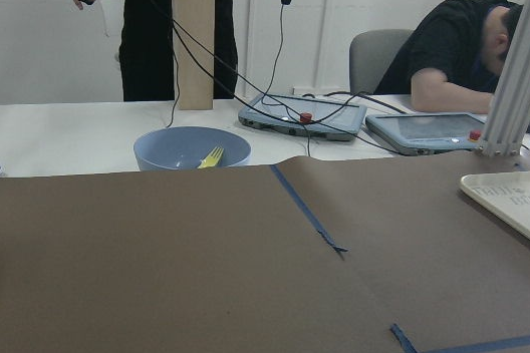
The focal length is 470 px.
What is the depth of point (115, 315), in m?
0.419
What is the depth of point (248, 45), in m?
2.489
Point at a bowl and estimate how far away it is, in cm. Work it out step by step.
Position in the image: (177, 147)
Endpoints: (133, 149), (249, 146)
Apparent size = sqrt((249 - 133)^2 + (149 - 146)^2) = 116 px
Actual size ≈ 19.5 cm
Distance from the camera = focal length * actual size / apparent size = 470 * 19.5 / 116 = 79.0 cm
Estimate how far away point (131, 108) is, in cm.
123.5
